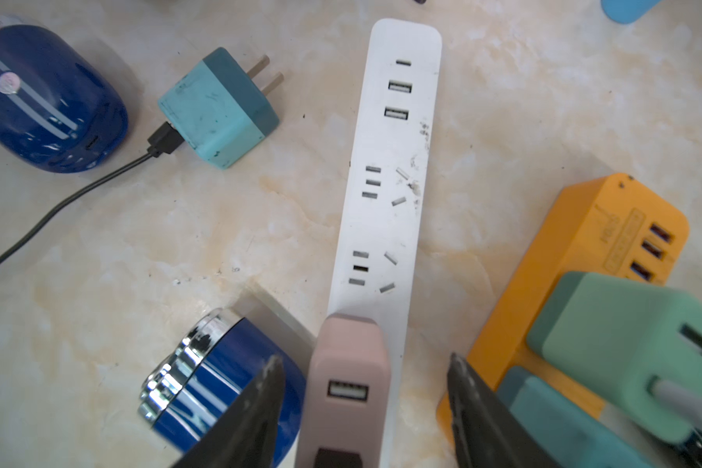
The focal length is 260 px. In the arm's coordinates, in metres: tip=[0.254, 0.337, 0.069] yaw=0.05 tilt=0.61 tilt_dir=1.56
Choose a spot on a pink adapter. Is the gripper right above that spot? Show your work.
Pink adapter: at (345, 345)
Spot straight below the gripper: (367, 373)
Gap right in the picture ≈ -0.007 m
Gap up in the picture ≈ 0.012 m
Picture right, in the arm's axes = (cos(yaw), sin(yaw)) = (cos(0.05), sin(0.05)) = (0.999, 0.050)
Picture up, in the arm's axes = (-sin(yaw), cos(yaw)) = (-0.050, 0.999)
Move = gap right × picture right + gap up × picture up = -0.007 × (0.999, 0.050) + 0.012 × (-0.050, 0.999) = (-0.008, 0.012) m
Target = tip + move = (0.254, 0.337) + (-0.008, 0.012) = (0.246, 0.349) m
Length of the move = √((-0.008)² + 0.012²) = 0.014 m
Lined up (within 0.02 m)? 0.014 < 0.02, so yes
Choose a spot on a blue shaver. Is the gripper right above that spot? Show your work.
Blue shaver: at (226, 356)
Spot straight below the gripper: (367, 373)
Gap right in the picture ≈ -0.062 m
Gap up in the picture ≈ -0.002 m
Picture right, in the arm's axes = (cos(yaw), sin(yaw)) = (cos(0.05), sin(0.05)) = (0.999, 0.050)
Picture up, in the arm's axes = (-sin(yaw), cos(yaw)) = (-0.050, 0.999)
Move = gap right × picture right + gap up × picture up = -0.062 × (0.999, 0.050) + (-0.002) × (-0.050, 0.999) = (-0.062, -0.005) m
Target = tip + move = (0.254, 0.337) + (-0.062, -0.005) = (0.192, 0.332) m
Length of the move = √((-0.062)² + (-0.005)²) = 0.062 m
Lined up (within 0.02 m)? 0.062 ≥ 0.02, so no
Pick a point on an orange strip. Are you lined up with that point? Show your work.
Orange strip: at (567, 250)
Spot straight below the gripper: (367, 373)
Gap right in the picture ≈ 0.100 m
Gap up in the picture ≈ 0.044 m
Picture right, in the arm's axes = (cos(yaw), sin(yaw)) = (cos(0.05), sin(0.05)) = (0.999, 0.050)
Picture up, in the arm's axes = (-sin(yaw), cos(yaw)) = (-0.050, 0.999)
Move = gap right × picture right + gap up × picture up = 0.100 × (0.999, 0.050) + 0.044 × (-0.050, 0.999) = (0.098, 0.049) m
Target = tip + move = (0.254, 0.337) + (0.098, 0.049) = (0.352, 0.386) m
Length of the move = √(0.098² + 0.049²) = 0.110 m
Lined up (within 0.02 m)? 0.110 ≥ 0.02, so no
